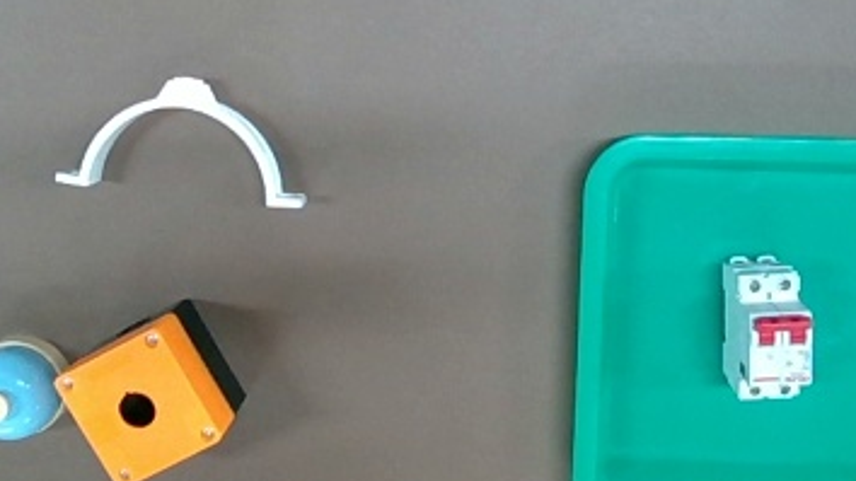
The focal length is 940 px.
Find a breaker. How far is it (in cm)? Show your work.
Position in the image: (770, 327)
Opposite edges: (768, 257), (768, 397)
Apparent span = 397 - 257 = 140 px
Actual span ≈ 8.2 cm
Distance from the camera = focal length × actual span / apparent span = 940 × 8.2 / 140 = 55.1 cm
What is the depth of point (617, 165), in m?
0.550
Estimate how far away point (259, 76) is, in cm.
57.7
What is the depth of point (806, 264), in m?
0.587
